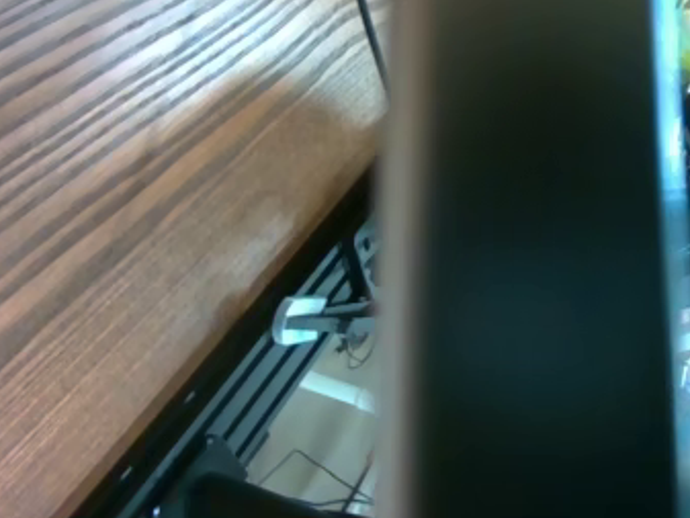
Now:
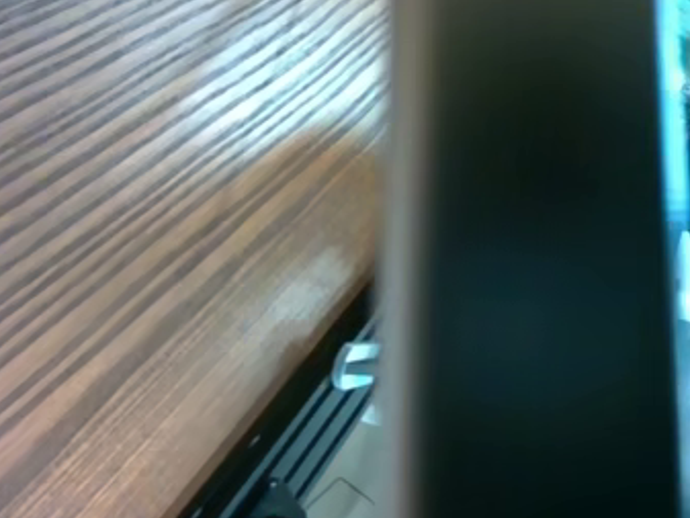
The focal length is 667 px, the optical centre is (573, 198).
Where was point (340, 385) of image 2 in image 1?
[281, 341]
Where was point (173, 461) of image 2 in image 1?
[98, 418]
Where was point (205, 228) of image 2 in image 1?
[126, 170]
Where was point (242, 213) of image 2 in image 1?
[168, 157]
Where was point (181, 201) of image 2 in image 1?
[96, 140]
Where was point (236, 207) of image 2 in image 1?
[160, 150]
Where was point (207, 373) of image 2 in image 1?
[134, 326]
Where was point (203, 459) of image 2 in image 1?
[133, 416]
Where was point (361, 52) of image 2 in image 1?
out of view
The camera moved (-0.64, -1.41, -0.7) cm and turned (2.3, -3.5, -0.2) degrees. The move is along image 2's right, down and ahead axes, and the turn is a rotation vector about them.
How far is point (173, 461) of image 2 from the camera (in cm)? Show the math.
Same point in image 1: (98, 418)
Lens distortion: too large to triangulate
Depth ≈ 30.1 cm
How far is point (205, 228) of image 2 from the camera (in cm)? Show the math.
Same point in image 1: (126, 170)
Lens distortion: small
Corrected for the turn = (126, 170) rotated by (-2.3, 3.5, 0.2) degrees = (183, 196)
Disparity in y = 196 - 228 = -32 px
Pixels from centre = 196 - 198 = -2 px
Depth = (focal length · move down - pixels from centre · move ahead) / disparity = (667 · (-1.41) - (-2) · (-0.7)) / (-32) = (-940.47 - 1.4) / (-32) = -941.87 / (-32) = 29.4 cm
